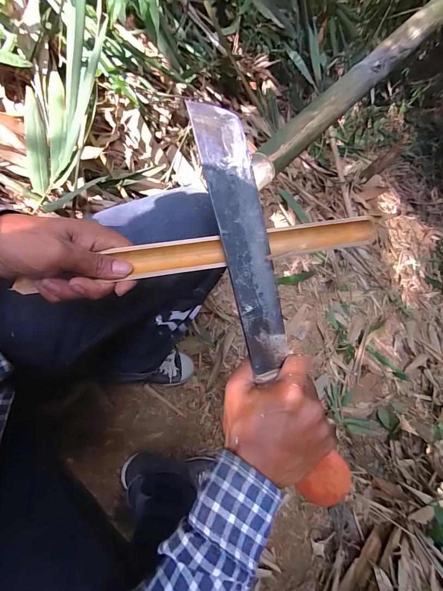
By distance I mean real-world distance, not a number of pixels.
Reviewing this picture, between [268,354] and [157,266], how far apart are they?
132 millimetres

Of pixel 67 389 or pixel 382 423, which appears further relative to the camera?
pixel 382 423

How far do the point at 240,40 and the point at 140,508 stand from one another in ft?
6.27

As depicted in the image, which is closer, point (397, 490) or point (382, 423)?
point (397, 490)

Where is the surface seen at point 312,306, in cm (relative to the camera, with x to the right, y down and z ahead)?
(35.8, 4.4, 123.7)

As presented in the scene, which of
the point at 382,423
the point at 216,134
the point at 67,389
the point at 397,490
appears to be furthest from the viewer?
the point at 382,423

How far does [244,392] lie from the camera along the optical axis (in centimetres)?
28.2

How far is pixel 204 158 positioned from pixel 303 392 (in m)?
0.22

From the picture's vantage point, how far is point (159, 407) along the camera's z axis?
28.70 inches

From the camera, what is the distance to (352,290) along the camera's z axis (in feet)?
5.49

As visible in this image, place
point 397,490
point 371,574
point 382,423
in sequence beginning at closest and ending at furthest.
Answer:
1. point 371,574
2. point 397,490
3. point 382,423

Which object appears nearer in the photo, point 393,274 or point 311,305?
point 311,305

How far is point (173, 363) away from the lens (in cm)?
74.1

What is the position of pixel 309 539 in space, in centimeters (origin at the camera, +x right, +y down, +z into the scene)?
(20.8, 57.7, 74.6)

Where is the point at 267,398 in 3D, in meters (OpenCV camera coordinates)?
(0.039, 0.087, 0.265)

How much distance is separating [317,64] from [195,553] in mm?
2147

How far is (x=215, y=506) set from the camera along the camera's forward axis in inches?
9.61

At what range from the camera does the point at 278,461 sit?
0.26m

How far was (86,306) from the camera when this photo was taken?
388mm

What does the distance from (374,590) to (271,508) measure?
2.381ft

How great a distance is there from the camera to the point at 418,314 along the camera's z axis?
76.30 inches

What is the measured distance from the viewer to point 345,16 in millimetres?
1836

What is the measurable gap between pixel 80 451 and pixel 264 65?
5.842 feet
